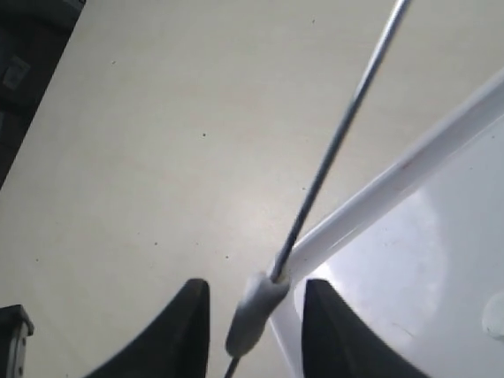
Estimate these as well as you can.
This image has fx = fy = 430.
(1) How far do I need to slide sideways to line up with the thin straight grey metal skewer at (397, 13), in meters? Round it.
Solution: Right: 0.09 meters.
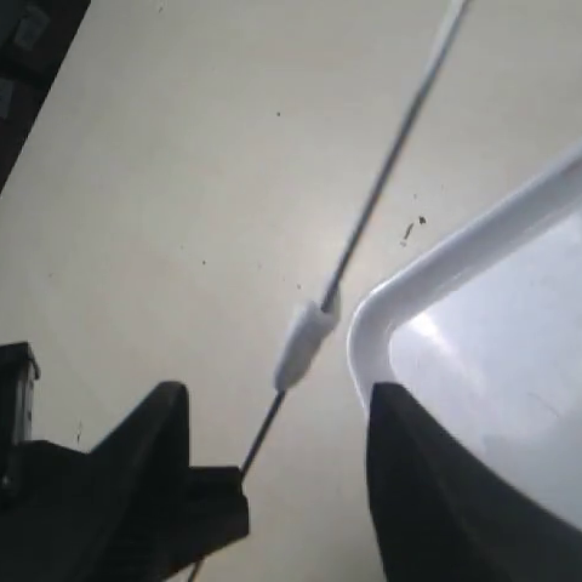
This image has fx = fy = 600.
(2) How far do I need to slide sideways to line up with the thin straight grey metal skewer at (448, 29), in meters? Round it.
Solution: Right: 0.09 meters.
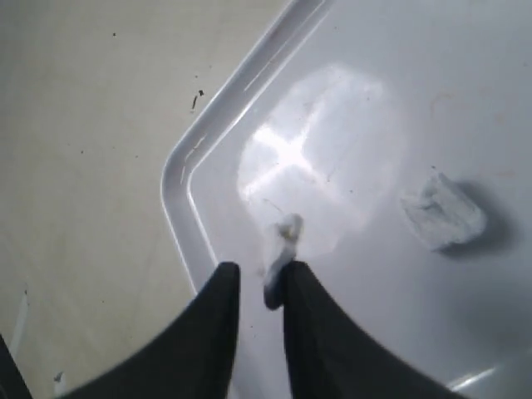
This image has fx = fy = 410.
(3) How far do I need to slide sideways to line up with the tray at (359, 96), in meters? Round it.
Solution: Right: 0.04 meters.
